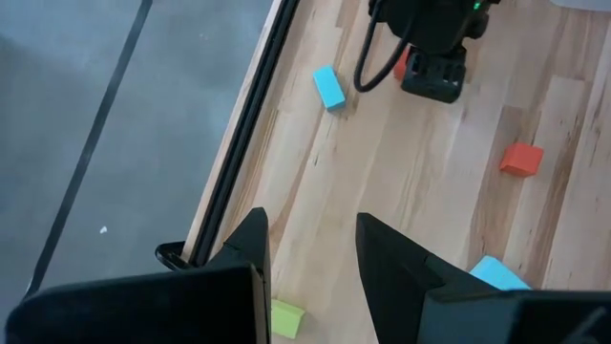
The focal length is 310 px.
The surface at (73,105) lies at roughly 174.4 centimeters from the camera.
Checking the surface at (167,126) against the surface at (575,48), the farther from the camera turns out to be the surface at (167,126).
The surface at (278,123) sits 45.3 centimeters from the camera.
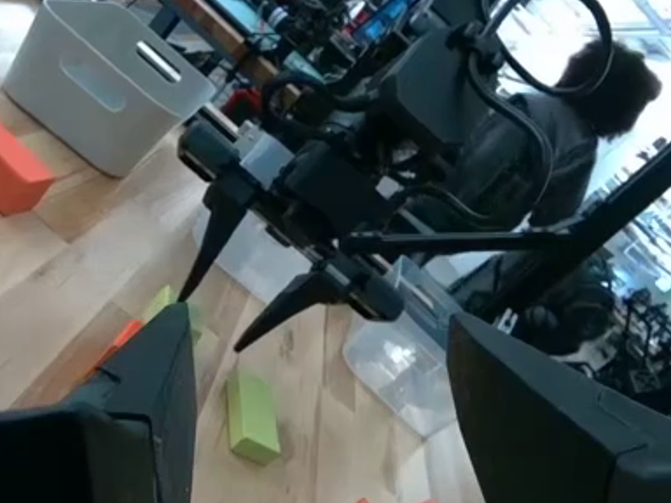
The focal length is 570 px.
The surface at (23,74) lies at roughly 44.1 centimeters from the camera.
Checking the surface at (449,121) against the surface at (4,16), the farther from the camera turns out to be the surface at (4,16).
The surface at (411,365) sits 54.5 centimeters from the camera.
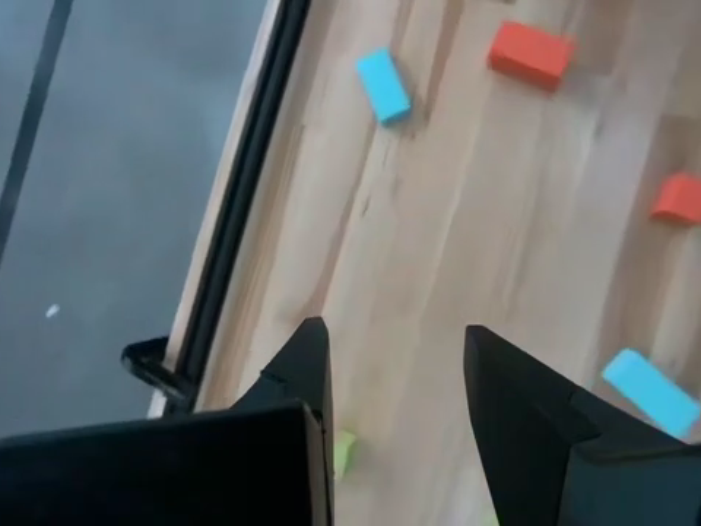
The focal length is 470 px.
The surface at (695,401) lies at roughly 31.9 centimeters from the camera.
Checking the surface at (412,447) against the surface at (111,238), the farther from the camera turns out to be the surface at (111,238).
The surface at (351,57) sits 43.2 centimeters from the camera.
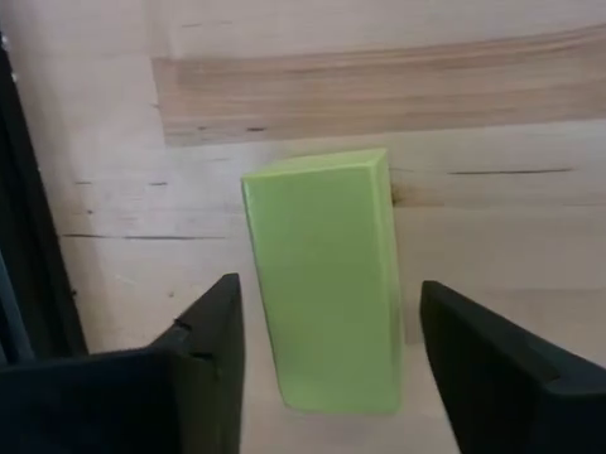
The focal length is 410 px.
The surface at (602,67) lies at roughly 8.4 centimeters from the camera.
Checking the surface at (552,42) against the surface at (99,341), the farther from the camera turns out to be the surface at (99,341).
The surface at (448,313) sits 8.4 centimeters from the camera.
